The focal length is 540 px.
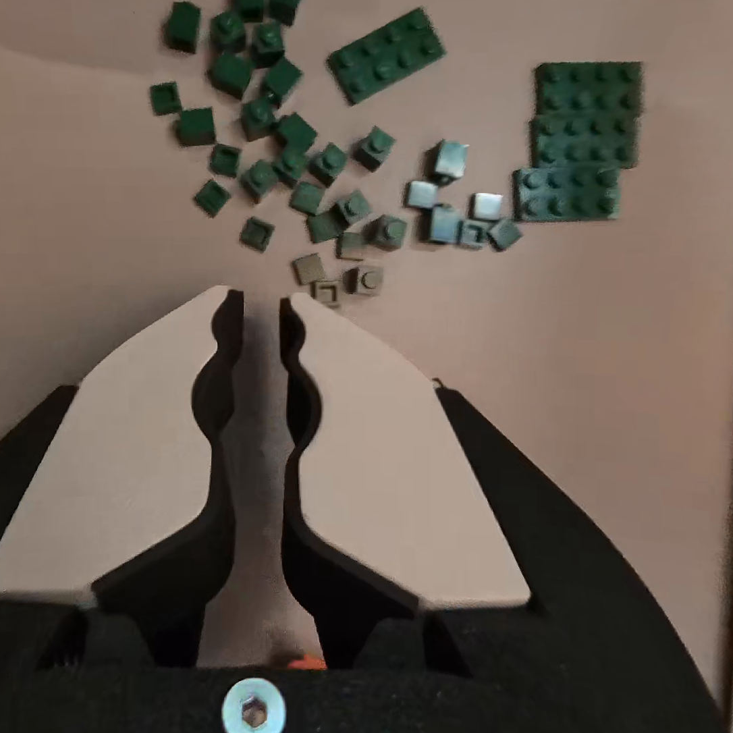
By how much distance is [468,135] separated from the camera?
174mm

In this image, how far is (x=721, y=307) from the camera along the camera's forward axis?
0.200 m

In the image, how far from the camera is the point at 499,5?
17.3cm

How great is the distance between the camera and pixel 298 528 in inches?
2.82

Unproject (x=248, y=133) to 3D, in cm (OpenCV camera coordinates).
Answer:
(-3.6, -6.9, 15.2)

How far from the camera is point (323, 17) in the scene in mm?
159

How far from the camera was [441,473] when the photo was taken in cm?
8.3

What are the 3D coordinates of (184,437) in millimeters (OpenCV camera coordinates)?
(-29, 11, 80)

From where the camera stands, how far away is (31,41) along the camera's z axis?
136 mm

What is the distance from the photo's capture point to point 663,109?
18.9 centimetres

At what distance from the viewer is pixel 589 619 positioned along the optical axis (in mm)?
69

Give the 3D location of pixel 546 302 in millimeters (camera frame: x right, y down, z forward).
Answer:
(52, -21, 184)
